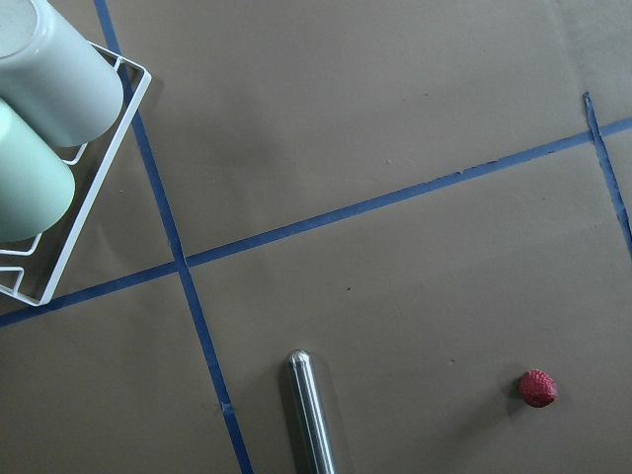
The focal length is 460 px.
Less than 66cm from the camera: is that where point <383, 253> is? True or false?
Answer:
true
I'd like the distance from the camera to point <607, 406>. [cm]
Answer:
I'd estimate 42.0cm.
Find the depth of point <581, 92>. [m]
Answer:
Around 0.427m.
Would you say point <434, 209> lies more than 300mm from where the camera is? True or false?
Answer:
true
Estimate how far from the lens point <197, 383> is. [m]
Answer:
About 0.407m from the camera.
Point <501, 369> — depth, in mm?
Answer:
It's about 417mm away.
